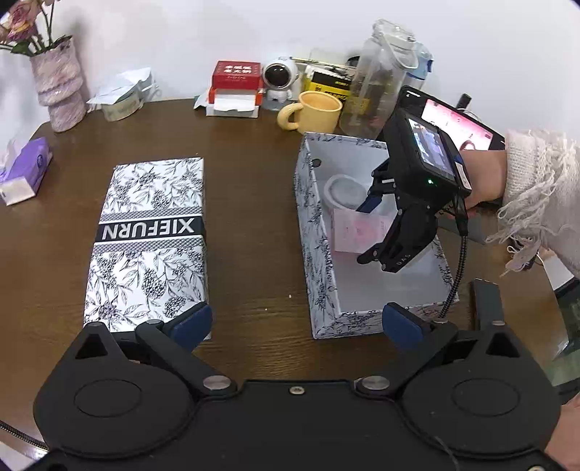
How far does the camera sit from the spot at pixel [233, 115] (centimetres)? Around 54.4 cm
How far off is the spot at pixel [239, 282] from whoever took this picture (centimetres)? Around 34.2 cm
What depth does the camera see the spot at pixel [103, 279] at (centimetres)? Around 26.5 cm
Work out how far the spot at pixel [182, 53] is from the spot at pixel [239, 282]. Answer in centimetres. Around 54.9 cm
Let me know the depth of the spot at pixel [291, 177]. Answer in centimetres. Around 46.8 cm
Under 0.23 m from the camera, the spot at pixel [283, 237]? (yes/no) No
